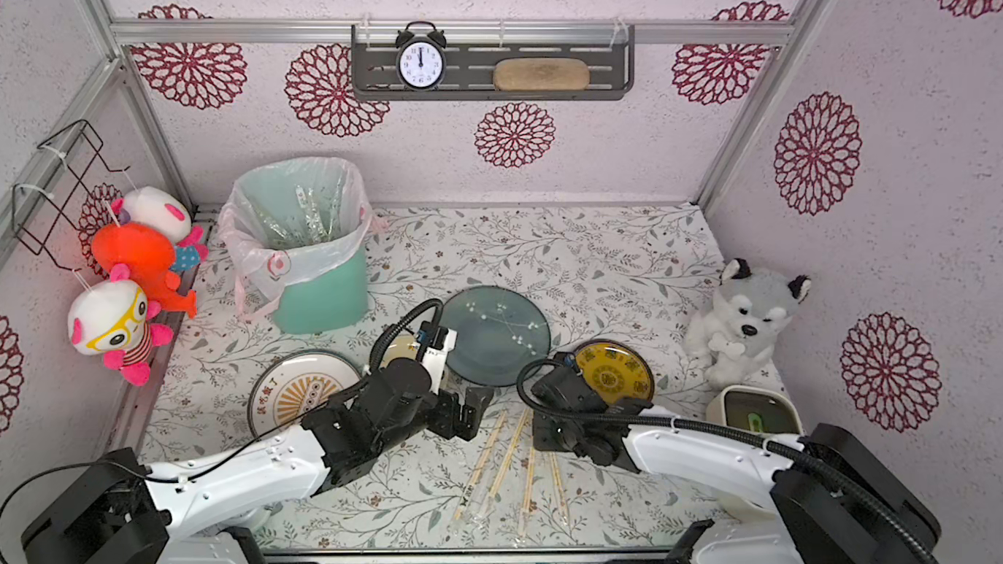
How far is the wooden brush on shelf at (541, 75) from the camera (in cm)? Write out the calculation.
Opposite edges: (490, 75), (592, 75)
True span ~ 17.4 cm
Span in pixels = 592 - 490 = 102 px
Focal length ~ 540 px
Depth = focal length * true span / span in pixels = 540 * 17.4 / 102 = 92.1 cm
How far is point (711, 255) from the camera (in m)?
1.148
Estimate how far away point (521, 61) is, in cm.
92.7
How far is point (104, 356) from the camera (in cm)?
84.1
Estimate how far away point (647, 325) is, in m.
1.042
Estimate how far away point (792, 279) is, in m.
0.838
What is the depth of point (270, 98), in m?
1.064
